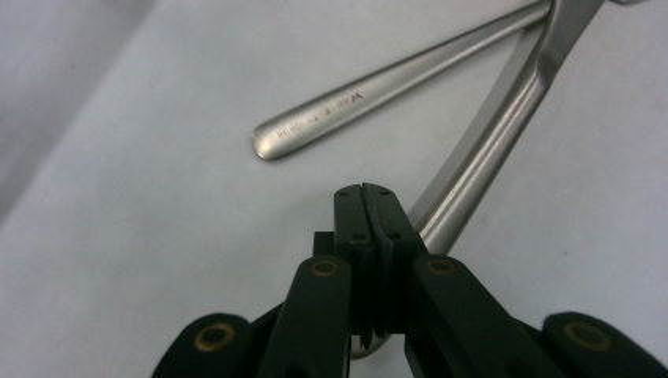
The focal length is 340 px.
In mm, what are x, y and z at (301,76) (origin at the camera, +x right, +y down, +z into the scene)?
(-11, -38, 115)

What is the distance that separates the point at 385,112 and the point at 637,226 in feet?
0.31

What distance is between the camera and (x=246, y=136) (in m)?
0.11

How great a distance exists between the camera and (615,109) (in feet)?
0.39

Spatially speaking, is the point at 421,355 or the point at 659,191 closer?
the point at 421,355

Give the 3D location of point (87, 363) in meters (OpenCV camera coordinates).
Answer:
(-0.077, 0.054, 0.106)

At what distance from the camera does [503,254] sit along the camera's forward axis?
0.369 feet

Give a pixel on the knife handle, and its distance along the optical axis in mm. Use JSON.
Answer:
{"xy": [473, 172], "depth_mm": 114}

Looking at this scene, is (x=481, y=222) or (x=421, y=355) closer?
(x=421, y=355)

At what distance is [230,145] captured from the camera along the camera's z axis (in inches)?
4.43

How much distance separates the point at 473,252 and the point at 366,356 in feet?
0.16

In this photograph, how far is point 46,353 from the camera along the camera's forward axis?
10.5 centimetres

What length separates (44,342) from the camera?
106mm

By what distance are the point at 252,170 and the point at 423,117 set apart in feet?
0.20

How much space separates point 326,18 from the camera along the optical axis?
11.7cm

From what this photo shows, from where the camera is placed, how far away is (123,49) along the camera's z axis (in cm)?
11.4
